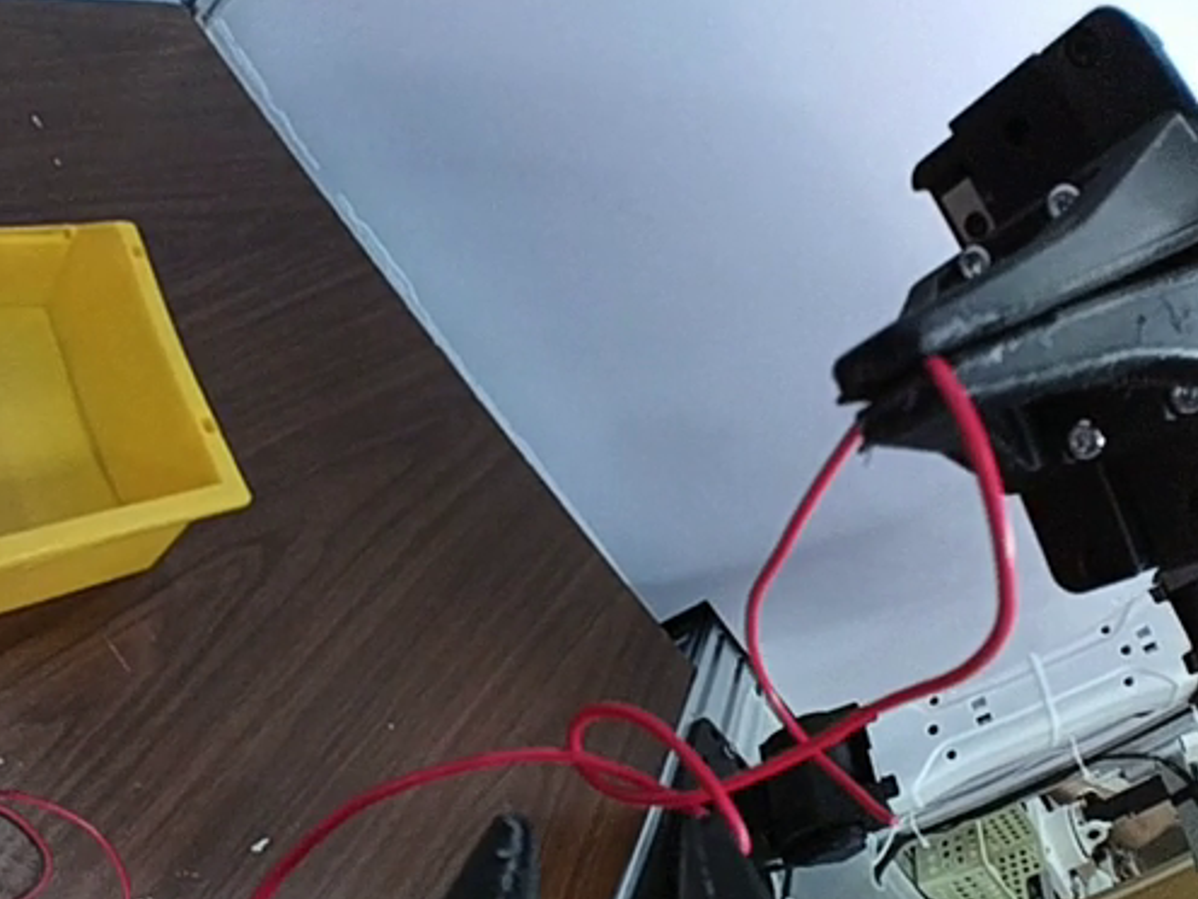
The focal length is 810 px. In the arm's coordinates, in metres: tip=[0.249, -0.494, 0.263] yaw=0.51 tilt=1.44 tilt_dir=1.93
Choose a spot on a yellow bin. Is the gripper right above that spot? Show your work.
Yellow bin: pixel (56, 441)
Where the gripper would land: below the picture
Gap right in the picture ~ -0.105 m
Gap up in the picture ~ 0.200 m
Picture right, in the arm's axes = (cos(yaw), sin(yaw)) = (cos(0.51), sin(0.51)) = (0.873, 0.488)
Picture up, in the arm's axes = (-sin(yaw), cos(yaw)) = (-0.488, 0.873)
Move = gap right * picture right + gap up * picture up = -0.105 * (0.873, 0.488) + 0.200 * (-0.488, 0.873) = (-0.189, 0.123) m
Target = tip + move = (0.249, -0.494) + (-0.189, 0.123) = (0.060, -0.371) m
Length of the move = sqrt((-0.189)**2 + 0.123**2) = 0.225 m
Lined up (within 0.02 m)? 0.225 >= 0.02, so no
